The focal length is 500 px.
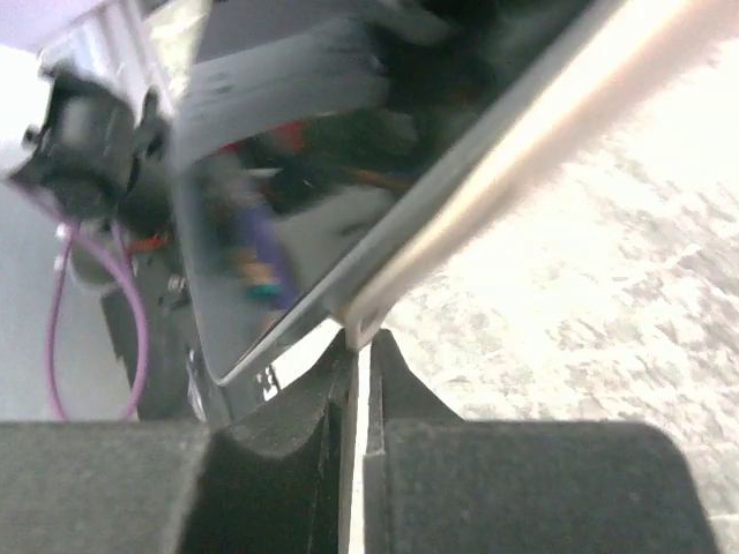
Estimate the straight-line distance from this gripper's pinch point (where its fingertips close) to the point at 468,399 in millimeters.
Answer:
223

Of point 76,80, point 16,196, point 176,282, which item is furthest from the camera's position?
point 16,196

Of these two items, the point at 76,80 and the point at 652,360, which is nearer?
the point at 652,360

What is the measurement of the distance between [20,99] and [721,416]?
483 mm

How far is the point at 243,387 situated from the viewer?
40.0cm

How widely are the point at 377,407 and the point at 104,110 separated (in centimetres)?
36.2

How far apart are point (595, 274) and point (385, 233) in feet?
0.932

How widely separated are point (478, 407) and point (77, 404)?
1.112 feet

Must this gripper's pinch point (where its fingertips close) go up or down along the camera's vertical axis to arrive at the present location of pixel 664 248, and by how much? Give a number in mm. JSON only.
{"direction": "up", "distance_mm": 38}

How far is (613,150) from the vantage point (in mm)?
370

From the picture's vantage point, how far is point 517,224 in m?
0.375

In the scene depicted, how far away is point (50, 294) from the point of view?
0.479m

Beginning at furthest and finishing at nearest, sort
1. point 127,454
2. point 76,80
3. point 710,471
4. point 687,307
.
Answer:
point 76,80
point 687,307
point 710,471
point 127,454

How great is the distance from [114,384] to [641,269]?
16.81 inches

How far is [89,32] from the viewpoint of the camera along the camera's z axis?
0.572 m

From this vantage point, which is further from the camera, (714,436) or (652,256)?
(652,256)

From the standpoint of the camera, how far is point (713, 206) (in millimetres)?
339

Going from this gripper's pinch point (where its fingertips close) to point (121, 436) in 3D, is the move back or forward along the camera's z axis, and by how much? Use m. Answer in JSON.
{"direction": "back", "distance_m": 0.115}

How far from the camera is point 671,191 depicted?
0.350m

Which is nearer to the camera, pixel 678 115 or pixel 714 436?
pixel 714 436

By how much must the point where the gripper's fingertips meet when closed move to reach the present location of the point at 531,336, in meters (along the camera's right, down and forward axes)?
(0.115, 0.024, 0.200)

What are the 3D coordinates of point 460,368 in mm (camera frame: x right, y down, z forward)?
(65, 66, 357)

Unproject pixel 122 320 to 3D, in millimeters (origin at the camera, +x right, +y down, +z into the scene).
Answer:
(-216, 38, 444)

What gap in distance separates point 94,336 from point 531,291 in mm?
376

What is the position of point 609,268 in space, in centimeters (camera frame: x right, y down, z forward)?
(16.9, -0.6, 34.7)

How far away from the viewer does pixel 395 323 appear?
1.247 feet

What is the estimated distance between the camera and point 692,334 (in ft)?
1.053
